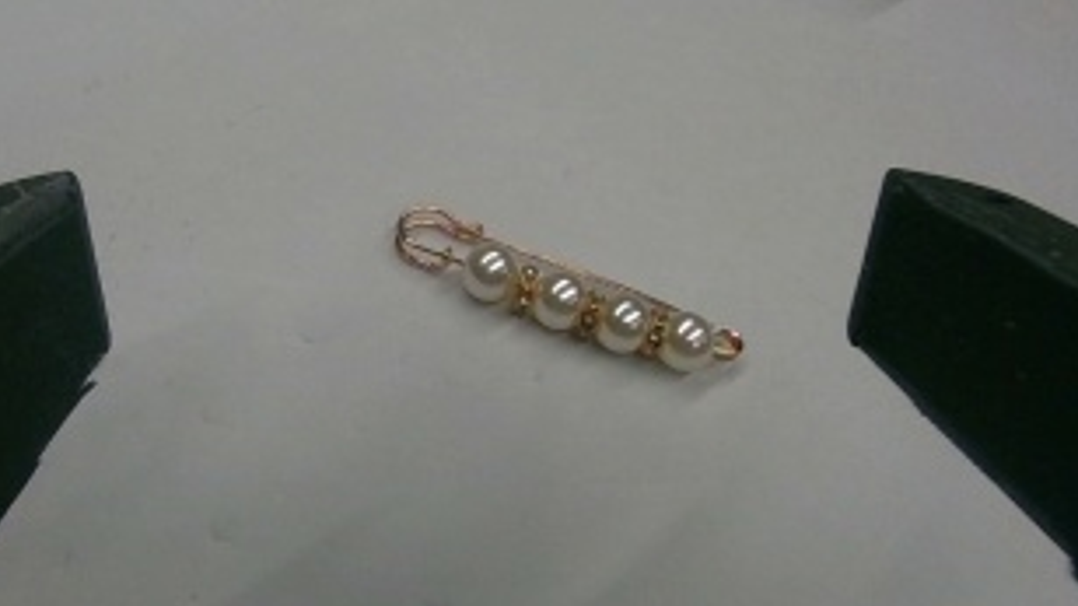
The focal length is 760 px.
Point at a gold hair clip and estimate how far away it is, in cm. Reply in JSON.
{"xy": [579, 303], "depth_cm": 15.2}
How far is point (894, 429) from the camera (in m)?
0.149
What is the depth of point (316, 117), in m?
0.196
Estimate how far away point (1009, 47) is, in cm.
25.7
